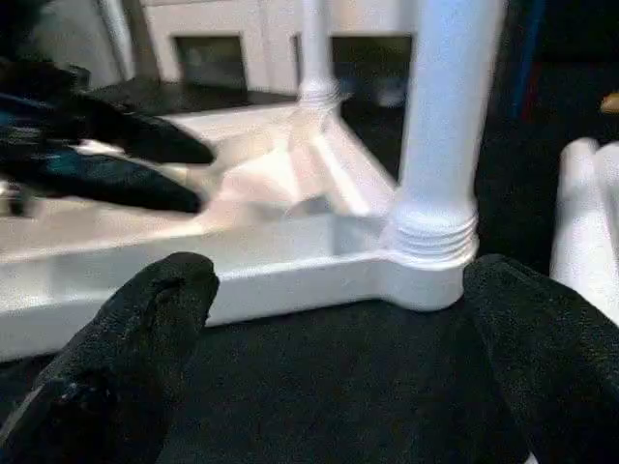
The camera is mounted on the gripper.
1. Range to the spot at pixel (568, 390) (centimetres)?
6.5 centimetres
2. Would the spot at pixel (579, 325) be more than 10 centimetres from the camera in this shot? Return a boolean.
False
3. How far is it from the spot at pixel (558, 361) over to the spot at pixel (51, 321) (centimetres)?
25.4 centimetres
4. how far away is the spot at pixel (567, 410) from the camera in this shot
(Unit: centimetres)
6.5 centimetres
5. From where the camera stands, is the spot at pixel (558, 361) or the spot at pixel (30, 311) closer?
The spot at pixel (558, 361)
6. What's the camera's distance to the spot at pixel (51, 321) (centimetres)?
22.4 centimetres
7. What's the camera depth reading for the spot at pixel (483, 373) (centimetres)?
19.5 centimetres
